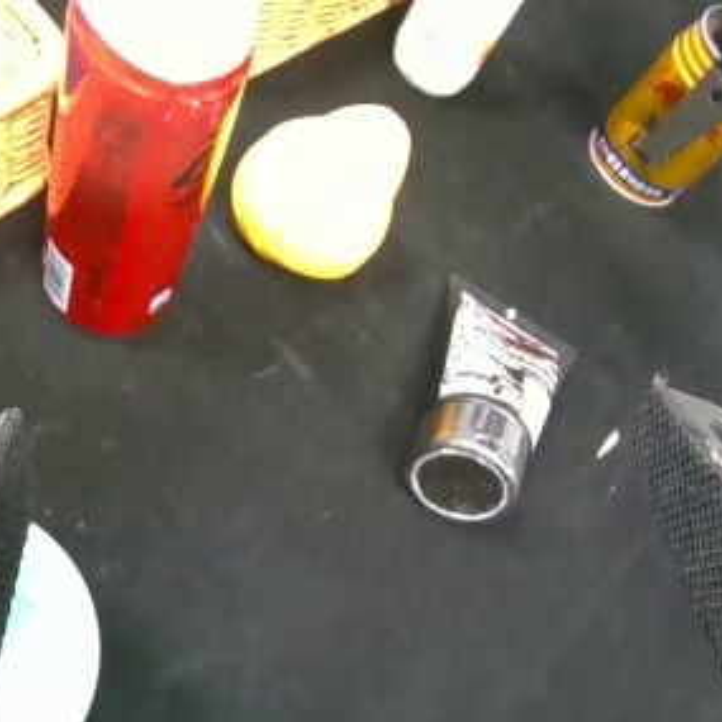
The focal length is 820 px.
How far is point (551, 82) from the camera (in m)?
0.51
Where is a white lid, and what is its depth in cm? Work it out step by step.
Location: (186, 39)
Endpoints: (105, 43), (252, 43)
Size in pixels = 252 - 105 = 147 px
Real size ≈ 4.3 cm
Depth = focal length * real size / size in pixels = 820 * 4.3 / 147 = 24.0 cm
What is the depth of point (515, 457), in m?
0.34
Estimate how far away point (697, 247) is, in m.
0.49
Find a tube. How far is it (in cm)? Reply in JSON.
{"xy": [505, 368], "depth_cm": 36.6}
